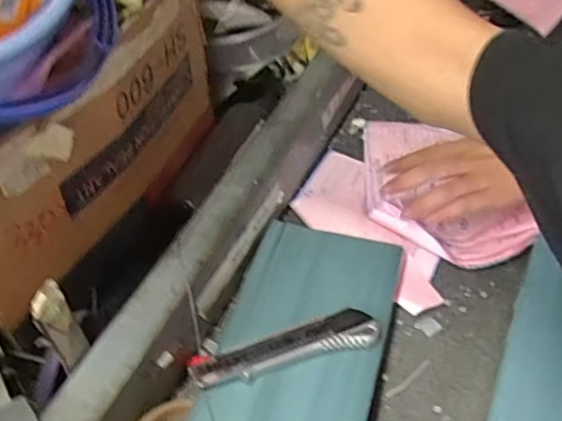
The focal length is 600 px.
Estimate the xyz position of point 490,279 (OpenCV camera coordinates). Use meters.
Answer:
(0.193, 0.064, 0.543)

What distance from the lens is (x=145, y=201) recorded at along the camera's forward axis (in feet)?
1.887

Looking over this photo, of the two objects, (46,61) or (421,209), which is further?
(421,209)

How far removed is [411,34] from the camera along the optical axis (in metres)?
0.312

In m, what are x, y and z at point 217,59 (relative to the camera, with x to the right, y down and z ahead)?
(-0.069, -0.165, 0.652)

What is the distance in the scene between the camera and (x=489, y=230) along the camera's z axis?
549 mm

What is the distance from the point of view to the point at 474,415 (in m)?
0.460

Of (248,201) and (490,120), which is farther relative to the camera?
(248,201)

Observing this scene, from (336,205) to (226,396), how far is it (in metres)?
0.246

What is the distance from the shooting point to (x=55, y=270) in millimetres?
456

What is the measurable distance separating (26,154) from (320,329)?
248 millimetres

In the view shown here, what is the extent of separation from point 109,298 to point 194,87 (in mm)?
219

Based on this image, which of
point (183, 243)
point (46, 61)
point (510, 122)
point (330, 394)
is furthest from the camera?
point (183, 243)

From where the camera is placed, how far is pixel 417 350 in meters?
0.502

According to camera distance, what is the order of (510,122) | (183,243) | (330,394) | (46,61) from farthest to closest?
1. (183,243)
2. (330,394)
3. (46,61)
4. (510,122)

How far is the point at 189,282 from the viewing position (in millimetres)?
471

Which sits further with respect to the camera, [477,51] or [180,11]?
[180,11]

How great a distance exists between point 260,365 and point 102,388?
11.3cm

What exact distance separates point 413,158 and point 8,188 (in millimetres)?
335

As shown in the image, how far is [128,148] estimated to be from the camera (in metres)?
0.501

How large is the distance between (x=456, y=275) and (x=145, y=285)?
279 mm

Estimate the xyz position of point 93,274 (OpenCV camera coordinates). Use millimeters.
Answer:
(-163, 56, 521)

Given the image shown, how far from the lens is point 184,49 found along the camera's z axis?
0.545 meters
